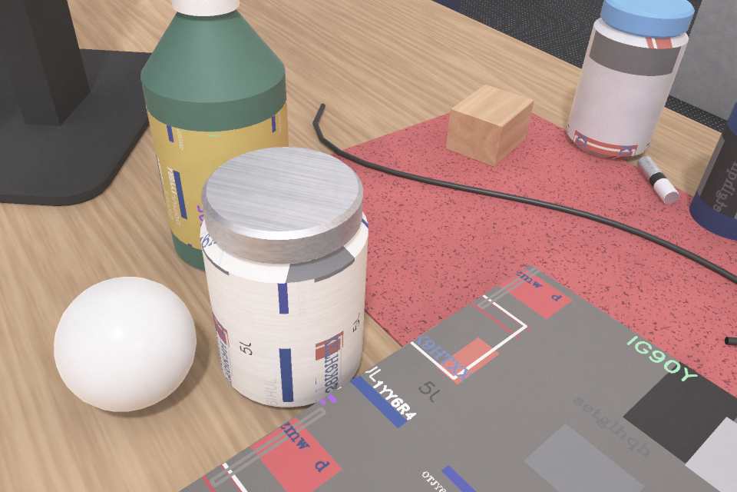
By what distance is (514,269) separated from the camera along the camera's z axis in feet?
1.18

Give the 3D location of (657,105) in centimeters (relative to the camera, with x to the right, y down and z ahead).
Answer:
(19.7, -9.6, 43.2)

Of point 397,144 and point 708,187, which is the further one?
point 397,144

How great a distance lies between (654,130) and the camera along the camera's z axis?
451 mm

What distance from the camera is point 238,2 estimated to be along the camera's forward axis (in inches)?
11.37

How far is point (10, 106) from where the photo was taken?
1.535 ft

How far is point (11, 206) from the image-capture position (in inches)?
15.35

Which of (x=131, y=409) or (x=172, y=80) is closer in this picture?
(x=131, y=409)

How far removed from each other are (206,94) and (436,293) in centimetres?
15.5

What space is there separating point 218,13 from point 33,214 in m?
0.19

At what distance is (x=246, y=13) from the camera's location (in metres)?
0.67

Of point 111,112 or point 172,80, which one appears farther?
point 111,112

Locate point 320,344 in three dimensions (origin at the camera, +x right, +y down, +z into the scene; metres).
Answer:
(-0.019, 0.040, 0.256)

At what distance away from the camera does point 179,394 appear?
286mm

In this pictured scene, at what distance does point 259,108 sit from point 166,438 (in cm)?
15.3

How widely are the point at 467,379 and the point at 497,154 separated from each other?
210 mm

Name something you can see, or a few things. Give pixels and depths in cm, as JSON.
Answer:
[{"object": "ball", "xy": [124, 344], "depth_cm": 24.4}, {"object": "jar", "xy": [285, 273], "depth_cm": 23.0}]

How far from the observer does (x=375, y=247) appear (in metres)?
0.37
